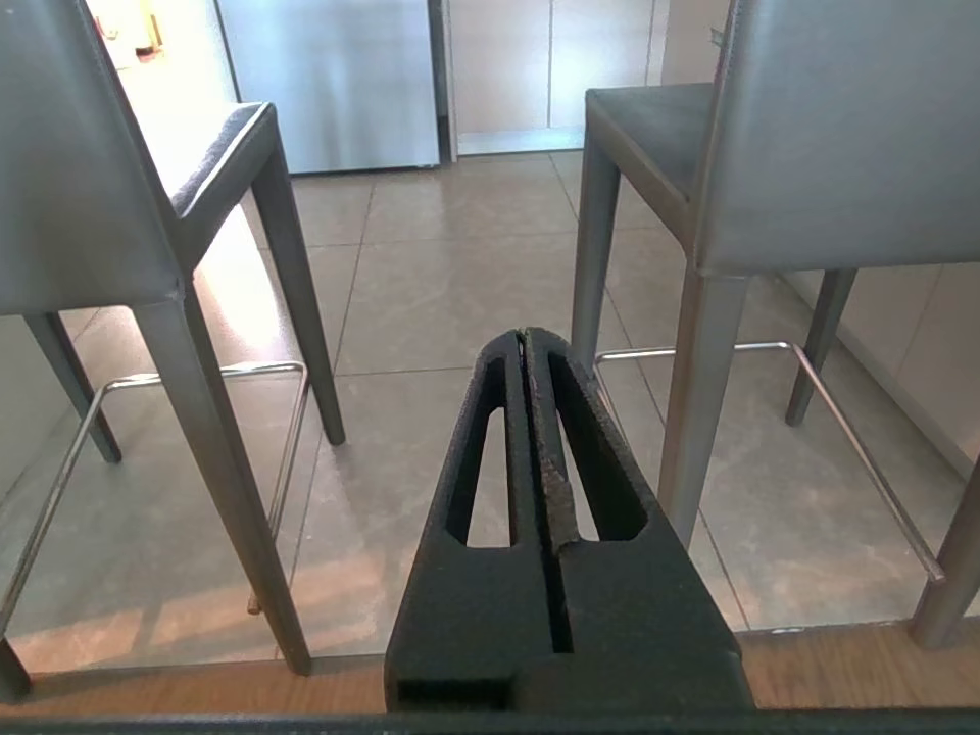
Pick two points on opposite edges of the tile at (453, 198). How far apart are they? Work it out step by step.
True size ≈ 56.7 cm
Endpoints: (372, 203), (564, 193)
Size in the image = √((564 - 372)² + (203 - 193)²) = 192 px
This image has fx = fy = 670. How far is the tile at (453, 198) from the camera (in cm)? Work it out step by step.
Depth = focal length · true size / size in the image = 670 · 56.7 / 192 = 197.9 cm
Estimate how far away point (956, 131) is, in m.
0.43
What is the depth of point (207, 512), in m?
1.02
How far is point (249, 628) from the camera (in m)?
0.85
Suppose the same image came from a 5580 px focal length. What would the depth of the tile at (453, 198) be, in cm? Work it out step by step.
Depth = focal length · true size / size in the image = 5580 · 56.7 / 192 = 1647.8 cm
